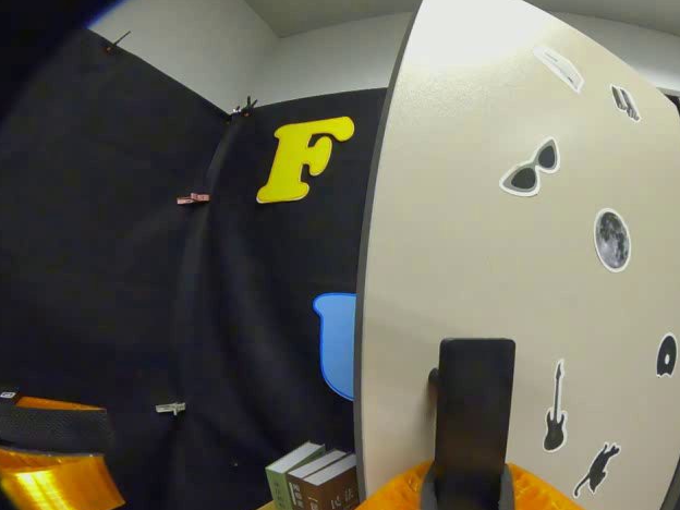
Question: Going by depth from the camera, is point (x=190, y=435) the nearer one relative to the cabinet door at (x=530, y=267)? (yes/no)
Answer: No.

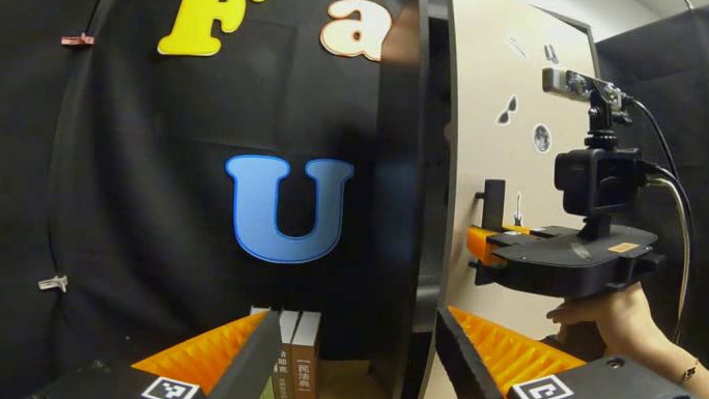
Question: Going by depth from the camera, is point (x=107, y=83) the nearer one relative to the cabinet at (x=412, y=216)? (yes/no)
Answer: No.

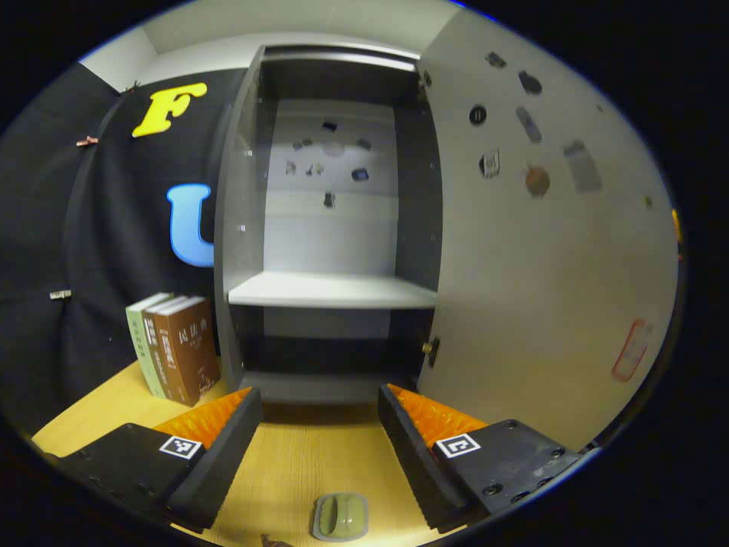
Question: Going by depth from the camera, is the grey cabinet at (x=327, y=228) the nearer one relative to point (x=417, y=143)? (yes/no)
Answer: No.

